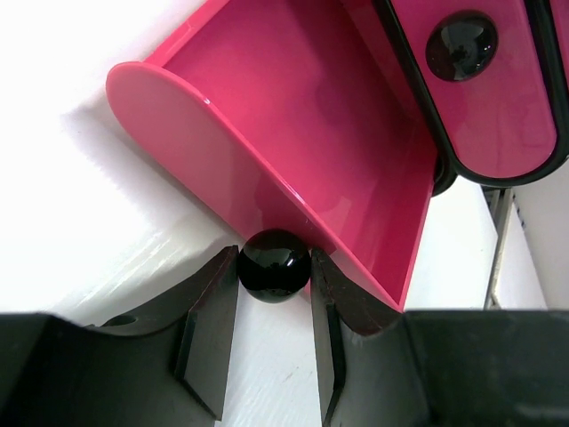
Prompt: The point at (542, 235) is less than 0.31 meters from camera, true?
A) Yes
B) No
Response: B)

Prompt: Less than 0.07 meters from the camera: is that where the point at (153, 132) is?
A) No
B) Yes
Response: A)

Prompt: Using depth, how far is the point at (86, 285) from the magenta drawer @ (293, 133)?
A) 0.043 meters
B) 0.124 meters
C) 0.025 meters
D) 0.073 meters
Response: B)

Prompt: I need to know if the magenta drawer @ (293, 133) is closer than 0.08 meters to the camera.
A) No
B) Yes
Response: A)

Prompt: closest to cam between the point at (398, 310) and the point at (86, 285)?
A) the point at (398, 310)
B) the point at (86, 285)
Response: B)

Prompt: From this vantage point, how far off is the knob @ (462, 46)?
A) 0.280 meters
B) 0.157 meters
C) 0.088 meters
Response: B)

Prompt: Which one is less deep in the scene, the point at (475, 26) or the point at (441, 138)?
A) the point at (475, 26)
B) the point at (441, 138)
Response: A)

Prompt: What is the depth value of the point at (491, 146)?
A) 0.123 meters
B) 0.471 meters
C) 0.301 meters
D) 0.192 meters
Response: D)

